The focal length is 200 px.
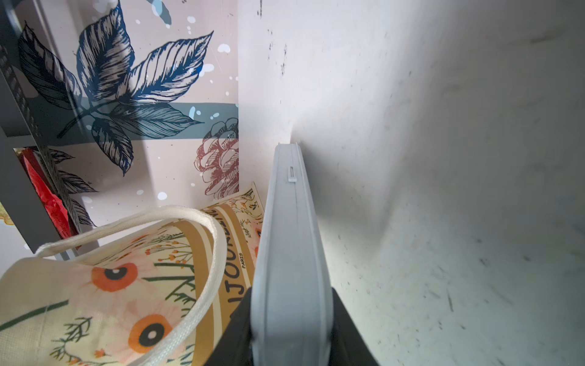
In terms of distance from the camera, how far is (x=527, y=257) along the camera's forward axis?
88 mm

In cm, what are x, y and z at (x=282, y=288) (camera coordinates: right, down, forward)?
(-0.3, 3.6, 7.3)

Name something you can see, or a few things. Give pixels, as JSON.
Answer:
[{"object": "case", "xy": [291, 247]}]

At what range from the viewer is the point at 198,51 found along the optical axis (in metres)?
0.461

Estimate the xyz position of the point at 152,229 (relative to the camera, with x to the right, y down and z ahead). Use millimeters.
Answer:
(-175, 57, 259)

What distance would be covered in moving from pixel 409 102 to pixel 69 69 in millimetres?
586

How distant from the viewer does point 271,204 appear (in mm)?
117

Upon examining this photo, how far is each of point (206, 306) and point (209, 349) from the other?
0.057 meters

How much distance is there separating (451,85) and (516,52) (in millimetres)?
24

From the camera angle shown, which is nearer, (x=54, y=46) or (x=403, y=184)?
(x=403, y=184)

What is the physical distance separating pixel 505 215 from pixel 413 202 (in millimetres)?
42

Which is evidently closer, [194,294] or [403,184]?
[403,184]

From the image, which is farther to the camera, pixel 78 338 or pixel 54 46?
pixel 54 46

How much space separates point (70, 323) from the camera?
14.0 cm

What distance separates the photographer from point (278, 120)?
304mm

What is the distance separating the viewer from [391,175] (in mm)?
144

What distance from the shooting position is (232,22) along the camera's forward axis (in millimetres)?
459

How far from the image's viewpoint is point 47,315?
5.27 inches
